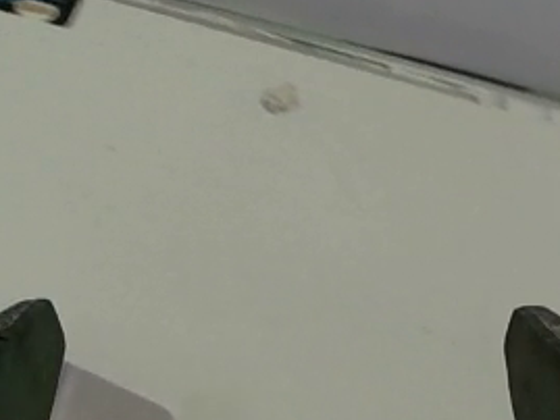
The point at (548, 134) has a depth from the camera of 60.5cm.
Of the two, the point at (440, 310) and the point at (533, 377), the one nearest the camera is the point at (533, 377).
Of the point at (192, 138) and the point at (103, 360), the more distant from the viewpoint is the point at (192, 138).
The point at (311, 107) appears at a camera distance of 57.0cm.
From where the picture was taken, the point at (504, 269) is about 52.4cm away.
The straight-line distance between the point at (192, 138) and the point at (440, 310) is 19.2cm.
